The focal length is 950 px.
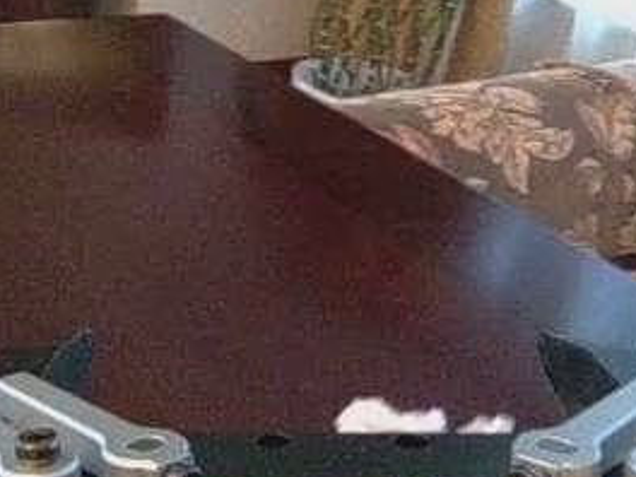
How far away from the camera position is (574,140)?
128.9cm

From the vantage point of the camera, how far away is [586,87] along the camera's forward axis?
1394 millimetres

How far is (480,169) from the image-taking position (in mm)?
1160

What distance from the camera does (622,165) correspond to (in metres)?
1.334

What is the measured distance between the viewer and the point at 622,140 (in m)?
1.346

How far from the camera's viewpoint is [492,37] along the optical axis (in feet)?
8.534

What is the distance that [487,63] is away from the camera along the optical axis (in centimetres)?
261.8

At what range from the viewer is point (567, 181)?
1255mm

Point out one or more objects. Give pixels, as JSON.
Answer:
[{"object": "white scrap", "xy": [415, 417]}]
